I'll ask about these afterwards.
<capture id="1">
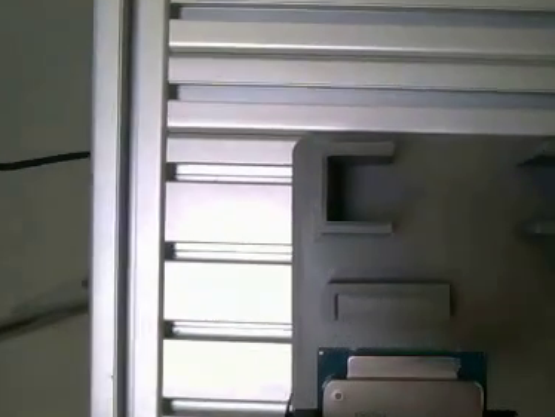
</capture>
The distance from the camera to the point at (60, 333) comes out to 1.187 meters.
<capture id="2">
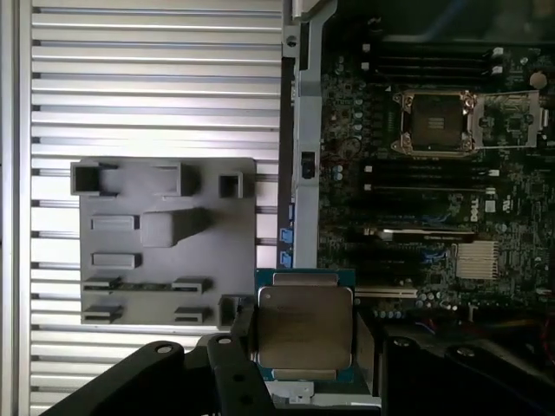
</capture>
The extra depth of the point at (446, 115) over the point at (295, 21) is 0.129 meters.
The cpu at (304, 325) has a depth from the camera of 0.156 meters.
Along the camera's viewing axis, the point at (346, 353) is 0.156 meters out.
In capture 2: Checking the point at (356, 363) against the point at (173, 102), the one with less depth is the point at (356, 363).
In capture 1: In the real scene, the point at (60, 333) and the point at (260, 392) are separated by 0.995 meters, point to point.
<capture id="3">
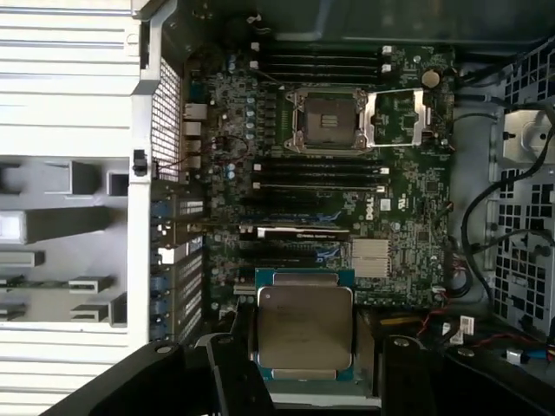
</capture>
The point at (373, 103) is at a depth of 0.384 meters.
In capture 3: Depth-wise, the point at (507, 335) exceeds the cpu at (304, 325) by 0.194 meters.
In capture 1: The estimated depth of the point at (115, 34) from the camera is 0.309 meters.
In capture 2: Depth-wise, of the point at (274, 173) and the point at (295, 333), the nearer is the point at (295, 333).
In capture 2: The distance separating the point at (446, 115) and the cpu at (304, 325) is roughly 0.340 meters.
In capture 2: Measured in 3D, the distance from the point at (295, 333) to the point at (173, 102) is 0.354 meters.
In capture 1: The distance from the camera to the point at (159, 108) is 0.305 meters.
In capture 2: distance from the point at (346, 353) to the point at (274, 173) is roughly 0.292 meters
